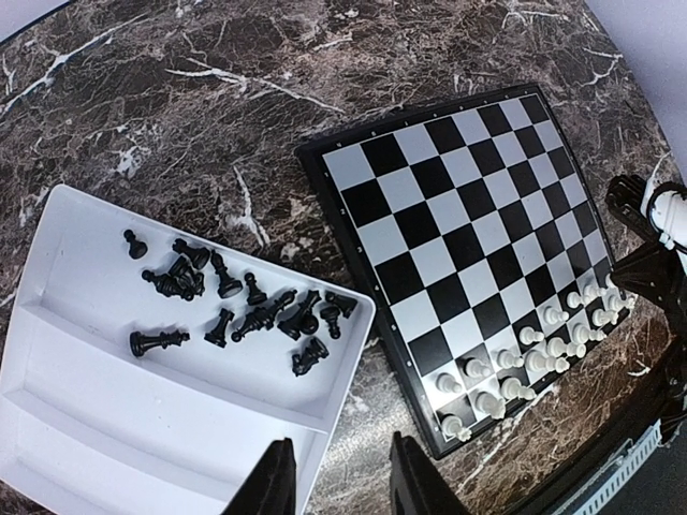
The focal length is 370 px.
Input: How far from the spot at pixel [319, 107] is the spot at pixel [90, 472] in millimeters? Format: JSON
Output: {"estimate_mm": 379}
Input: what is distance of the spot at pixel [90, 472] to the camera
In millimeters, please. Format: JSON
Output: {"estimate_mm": 232}
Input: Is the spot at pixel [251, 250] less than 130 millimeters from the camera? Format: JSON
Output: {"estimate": false}
